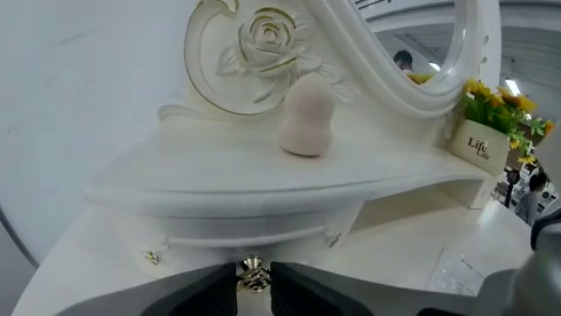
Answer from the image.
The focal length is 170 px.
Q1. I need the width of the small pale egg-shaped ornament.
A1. 3.2 centimetres

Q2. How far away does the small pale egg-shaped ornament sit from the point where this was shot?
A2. 11.3 centimetres

